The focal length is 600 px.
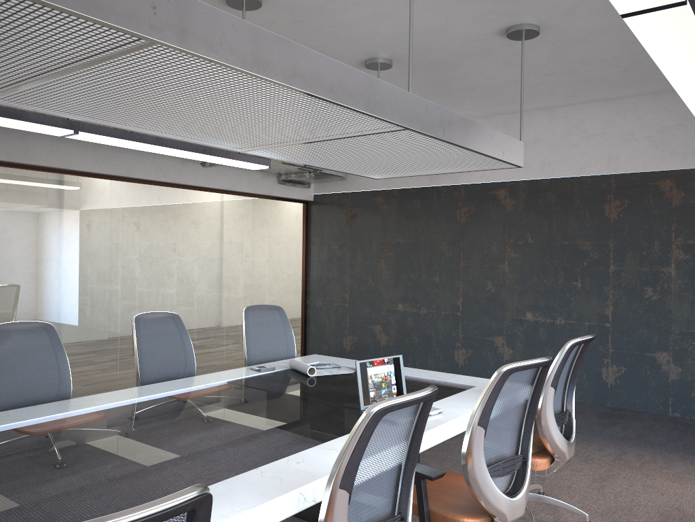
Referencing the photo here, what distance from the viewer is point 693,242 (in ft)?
20.0

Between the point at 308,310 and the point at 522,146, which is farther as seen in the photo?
the point at 308,310

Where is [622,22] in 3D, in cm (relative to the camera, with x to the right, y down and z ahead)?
(203, -176, 445)

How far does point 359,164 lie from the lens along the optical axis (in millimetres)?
4744

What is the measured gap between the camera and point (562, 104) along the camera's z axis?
6.80 metres

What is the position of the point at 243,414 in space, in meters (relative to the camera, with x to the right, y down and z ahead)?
(-0.55, 0.81, 3.17)

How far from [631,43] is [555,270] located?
2.80m

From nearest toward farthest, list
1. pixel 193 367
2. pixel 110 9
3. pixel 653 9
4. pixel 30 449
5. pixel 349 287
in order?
pixel 110 9
pixel 653 9
pixel 30 449
pixel 193 367
pixel 349 287

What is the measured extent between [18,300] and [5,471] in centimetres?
406

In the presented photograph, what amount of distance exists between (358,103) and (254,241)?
565cm

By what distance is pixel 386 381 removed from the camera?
3343 millimetres

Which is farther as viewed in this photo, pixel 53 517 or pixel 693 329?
pixel 693 329

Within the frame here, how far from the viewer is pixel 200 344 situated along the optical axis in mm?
7650

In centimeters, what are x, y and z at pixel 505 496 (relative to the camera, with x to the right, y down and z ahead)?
(68, 101, 259)

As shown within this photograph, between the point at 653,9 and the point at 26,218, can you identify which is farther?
the point at 26,218

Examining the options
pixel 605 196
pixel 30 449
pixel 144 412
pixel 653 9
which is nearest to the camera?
pixel 653 9

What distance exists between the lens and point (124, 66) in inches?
92.5

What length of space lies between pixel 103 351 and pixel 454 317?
4208 mm

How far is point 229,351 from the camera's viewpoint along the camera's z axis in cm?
803

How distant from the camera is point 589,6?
165 inches

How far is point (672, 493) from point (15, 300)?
19.2 feet

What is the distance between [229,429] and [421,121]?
1.94 metres

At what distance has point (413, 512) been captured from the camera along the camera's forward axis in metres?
2.77
